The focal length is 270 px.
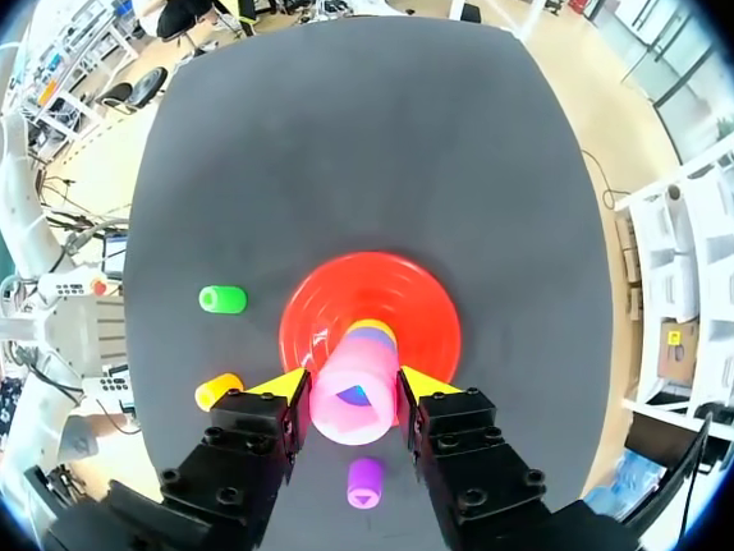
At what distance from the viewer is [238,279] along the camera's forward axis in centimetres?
26.9

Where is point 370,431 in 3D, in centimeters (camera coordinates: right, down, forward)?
(0.1, 6.2, 9.5)

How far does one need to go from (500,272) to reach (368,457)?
0.237m

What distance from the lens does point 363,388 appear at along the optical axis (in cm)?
9.6

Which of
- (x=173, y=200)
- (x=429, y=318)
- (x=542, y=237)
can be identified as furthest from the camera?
(x=173, y=200)

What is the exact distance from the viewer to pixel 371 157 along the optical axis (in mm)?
276

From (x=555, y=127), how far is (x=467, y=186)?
0.198m

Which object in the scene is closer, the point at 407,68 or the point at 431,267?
the point at 431,267

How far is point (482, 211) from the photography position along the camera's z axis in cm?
26.2

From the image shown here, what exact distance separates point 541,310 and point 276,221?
0.300 m

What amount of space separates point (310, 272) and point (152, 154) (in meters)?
0.351

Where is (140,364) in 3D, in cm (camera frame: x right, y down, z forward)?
(-32.0, 12.8, 26.6)

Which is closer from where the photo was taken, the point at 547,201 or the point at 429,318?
the point at 429,318

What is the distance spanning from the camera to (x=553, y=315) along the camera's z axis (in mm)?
244

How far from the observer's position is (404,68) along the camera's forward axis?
0.292 metres

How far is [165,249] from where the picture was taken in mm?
280

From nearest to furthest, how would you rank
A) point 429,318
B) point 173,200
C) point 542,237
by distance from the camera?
point 429,318 → point 542,237 → point 173,200

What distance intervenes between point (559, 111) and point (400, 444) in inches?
19.59

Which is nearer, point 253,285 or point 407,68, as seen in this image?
point 253,285

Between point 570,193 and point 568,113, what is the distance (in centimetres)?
16.2

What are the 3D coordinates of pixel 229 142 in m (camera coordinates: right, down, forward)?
(-0.180, -0.175, 0.291)

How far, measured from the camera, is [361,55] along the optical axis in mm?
299

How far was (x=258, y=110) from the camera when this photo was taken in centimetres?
29.4
